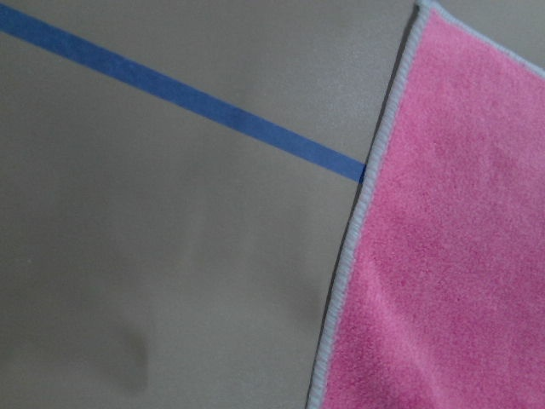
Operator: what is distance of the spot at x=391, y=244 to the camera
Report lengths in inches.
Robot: Roughly 8.0in.
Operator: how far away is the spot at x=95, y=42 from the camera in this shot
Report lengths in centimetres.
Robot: Its depth is about 16.2cm.
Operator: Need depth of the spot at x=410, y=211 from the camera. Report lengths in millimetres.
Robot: I'd say 208mm.
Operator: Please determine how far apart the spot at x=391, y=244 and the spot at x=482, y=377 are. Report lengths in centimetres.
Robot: ~9.5cm
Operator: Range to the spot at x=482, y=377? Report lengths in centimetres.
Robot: That's 21.9cm.
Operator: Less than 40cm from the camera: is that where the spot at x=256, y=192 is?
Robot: Yes.
